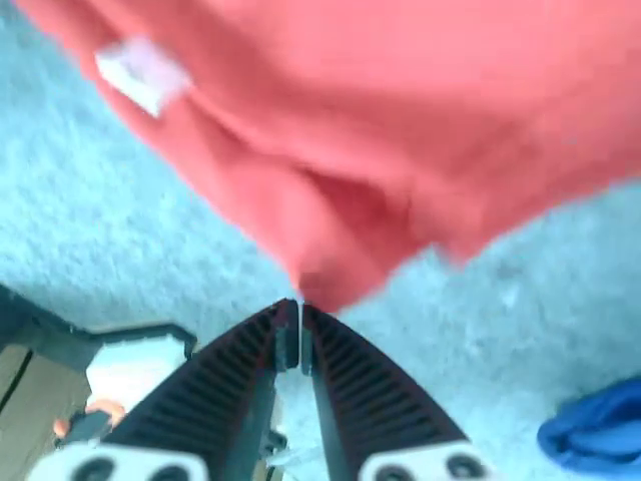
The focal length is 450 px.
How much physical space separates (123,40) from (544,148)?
0.432 feet

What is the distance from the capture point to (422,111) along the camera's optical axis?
136 millimetres

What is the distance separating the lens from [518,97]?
13.5 cm

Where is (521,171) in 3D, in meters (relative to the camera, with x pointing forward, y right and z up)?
(0.142, 0.060, 0.022)

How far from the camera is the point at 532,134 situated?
0.136 m

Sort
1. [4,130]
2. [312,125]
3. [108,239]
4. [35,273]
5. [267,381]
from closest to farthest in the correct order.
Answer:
1. [267,381]
2. [312,125]
3. [4,130]
4. [108,239]
5. [35,273]

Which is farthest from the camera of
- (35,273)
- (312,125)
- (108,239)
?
(35,273)

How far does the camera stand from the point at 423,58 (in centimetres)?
13.2

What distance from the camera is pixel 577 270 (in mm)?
173

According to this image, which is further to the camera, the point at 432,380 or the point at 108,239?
the point at 432,380

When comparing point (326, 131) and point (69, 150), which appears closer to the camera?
point (326, 131)

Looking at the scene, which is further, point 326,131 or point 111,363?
point 111,363

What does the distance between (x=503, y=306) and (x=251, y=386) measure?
0.129 m

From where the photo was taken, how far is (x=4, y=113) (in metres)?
0.169

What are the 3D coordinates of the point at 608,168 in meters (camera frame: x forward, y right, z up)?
(0.143, 0.087, 0.023)

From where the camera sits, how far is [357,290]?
15.1 centimetres

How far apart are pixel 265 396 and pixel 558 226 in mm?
118

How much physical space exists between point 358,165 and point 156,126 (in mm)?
69

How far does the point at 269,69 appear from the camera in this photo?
134 millimetres

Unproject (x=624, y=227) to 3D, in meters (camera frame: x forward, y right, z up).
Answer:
(0.158, 0.102, 0.005)

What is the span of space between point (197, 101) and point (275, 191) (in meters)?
0.037

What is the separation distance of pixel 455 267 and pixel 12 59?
177 mm

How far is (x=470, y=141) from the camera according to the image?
0.140 metres
